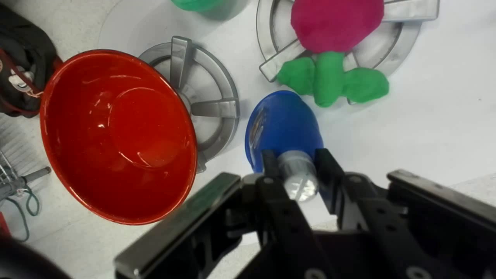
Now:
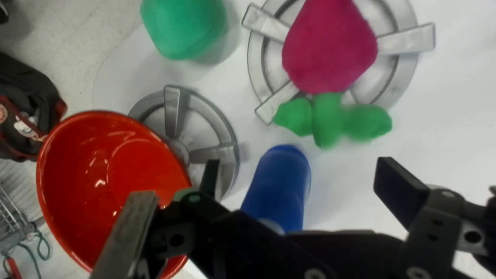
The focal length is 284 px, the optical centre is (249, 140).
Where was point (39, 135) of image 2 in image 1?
[34, 92]
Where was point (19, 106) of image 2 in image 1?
[15, 59]
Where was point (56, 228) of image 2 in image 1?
[57, 164]
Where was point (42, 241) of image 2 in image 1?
[32, 197]
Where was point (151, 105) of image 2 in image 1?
[157, 56]
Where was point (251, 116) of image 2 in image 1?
[254, 73]
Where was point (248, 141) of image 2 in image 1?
[249, 98]
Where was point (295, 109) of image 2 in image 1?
[298, 67]
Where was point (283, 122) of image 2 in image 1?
[286, 79]
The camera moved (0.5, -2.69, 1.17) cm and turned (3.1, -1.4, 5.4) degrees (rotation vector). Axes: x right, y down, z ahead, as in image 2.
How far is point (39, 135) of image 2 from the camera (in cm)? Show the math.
Match in image 1: (34, 92)
Lens distortion: small
With the camera's turn undone = (34, 92) rotated by (-3.1, 1.4, -5.4) degrees = (43, 128)
Shift in y = 128 - 135 = -7 px, too small to triangulate
Depth by eye ≈ 89.4 cm
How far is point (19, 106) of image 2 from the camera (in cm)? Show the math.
Match in image 1: (15, 59)
Lens distortion: small
With the camera's turn undone = (15, 59) rotated by (-3.1, 1.4, -5.4) degrees = (23, 98)
Shift in y = 98 - 106 = -8 px, too small to triangulate
Depth by eye ≈ 87.9 cm
